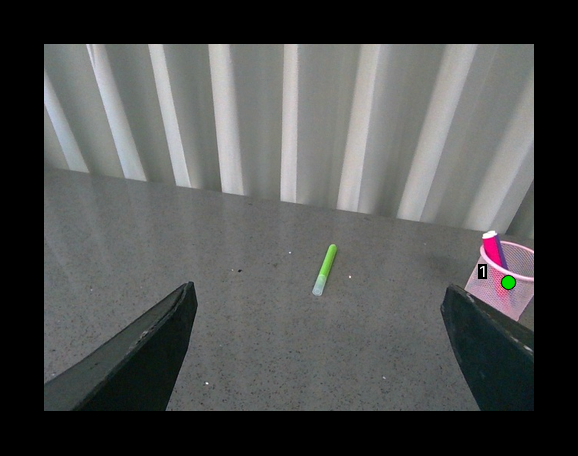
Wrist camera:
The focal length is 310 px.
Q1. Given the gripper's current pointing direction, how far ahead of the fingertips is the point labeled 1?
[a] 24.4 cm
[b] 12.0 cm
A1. a

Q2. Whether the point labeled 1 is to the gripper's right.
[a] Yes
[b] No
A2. a

